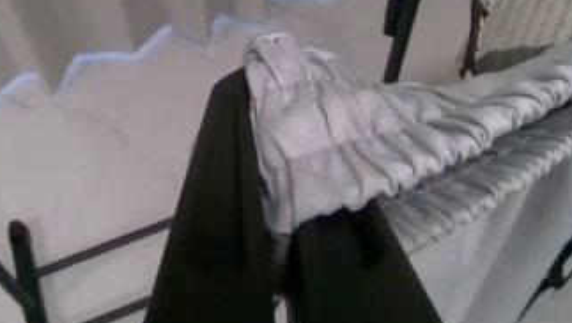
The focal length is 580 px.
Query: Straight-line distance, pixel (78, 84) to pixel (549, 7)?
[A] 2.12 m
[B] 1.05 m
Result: [B]
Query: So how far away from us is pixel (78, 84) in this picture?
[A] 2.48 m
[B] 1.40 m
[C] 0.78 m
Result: [B]
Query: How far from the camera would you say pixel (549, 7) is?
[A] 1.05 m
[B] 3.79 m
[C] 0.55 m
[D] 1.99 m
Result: [A]
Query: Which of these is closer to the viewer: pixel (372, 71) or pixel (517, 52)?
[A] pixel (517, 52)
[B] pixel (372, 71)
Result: [A]
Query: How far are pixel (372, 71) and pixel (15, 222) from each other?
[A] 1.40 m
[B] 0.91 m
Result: [B]
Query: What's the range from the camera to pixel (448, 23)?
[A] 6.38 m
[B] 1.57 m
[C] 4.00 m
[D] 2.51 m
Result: [B]
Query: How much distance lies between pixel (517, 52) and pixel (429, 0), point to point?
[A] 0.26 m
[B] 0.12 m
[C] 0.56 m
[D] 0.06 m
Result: [C]
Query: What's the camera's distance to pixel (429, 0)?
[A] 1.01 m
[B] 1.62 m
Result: [B]
